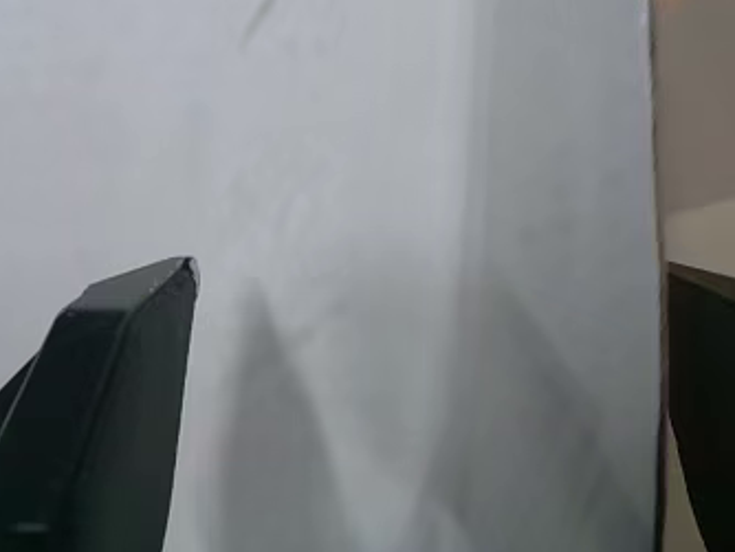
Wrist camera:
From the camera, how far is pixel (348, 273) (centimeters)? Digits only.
12.9
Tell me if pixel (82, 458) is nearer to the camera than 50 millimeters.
no
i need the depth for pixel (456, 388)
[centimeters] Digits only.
11.3
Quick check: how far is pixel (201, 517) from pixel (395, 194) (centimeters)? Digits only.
5.4
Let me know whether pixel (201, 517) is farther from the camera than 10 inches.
no
